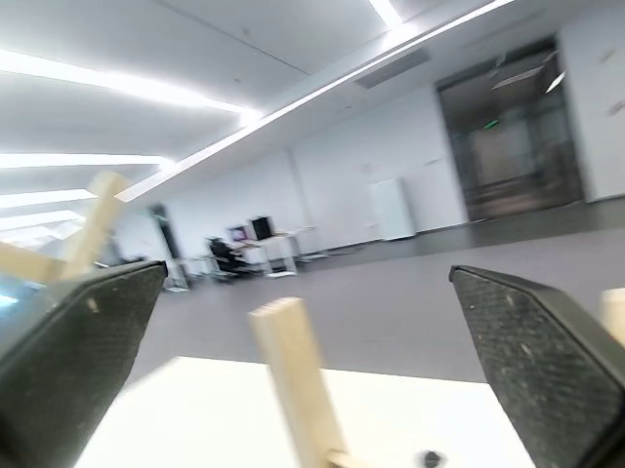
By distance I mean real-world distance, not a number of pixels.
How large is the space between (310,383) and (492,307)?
140 millimetres

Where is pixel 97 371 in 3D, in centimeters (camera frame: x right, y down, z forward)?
(-4.5, 2.6, 6.3)

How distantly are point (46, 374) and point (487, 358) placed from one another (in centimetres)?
9.6

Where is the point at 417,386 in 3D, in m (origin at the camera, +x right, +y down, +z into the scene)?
(0.154, 0.197, 0.431)

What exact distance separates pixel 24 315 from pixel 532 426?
0.101 meters

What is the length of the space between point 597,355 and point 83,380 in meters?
0.094

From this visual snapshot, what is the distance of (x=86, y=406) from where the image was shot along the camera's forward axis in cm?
6.0

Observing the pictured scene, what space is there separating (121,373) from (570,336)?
0.098 metres

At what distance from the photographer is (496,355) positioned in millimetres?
75

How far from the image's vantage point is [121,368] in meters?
0.074

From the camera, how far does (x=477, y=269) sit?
8.6 centimetres

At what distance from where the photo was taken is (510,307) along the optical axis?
0.069 metres

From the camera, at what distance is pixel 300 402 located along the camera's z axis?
17.8 cm

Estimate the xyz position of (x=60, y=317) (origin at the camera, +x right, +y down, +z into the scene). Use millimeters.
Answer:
(-45, 12, 53)

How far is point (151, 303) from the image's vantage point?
88 mm

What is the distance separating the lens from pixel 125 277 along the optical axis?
7.4 centimetres

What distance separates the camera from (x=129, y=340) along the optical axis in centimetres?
7.7

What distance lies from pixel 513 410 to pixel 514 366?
0.43 inches
